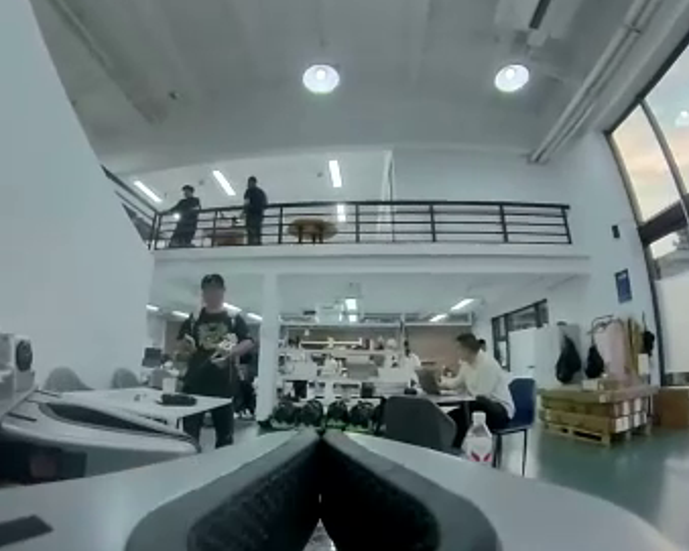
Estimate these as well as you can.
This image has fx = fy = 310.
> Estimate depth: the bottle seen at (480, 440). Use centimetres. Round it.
69 cm.
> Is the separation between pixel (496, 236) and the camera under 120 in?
Nope.
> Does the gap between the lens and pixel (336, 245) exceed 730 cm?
Nope.
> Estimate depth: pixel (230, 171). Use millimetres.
5631 mm.
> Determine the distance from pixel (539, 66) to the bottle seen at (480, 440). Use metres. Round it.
5.43 m.
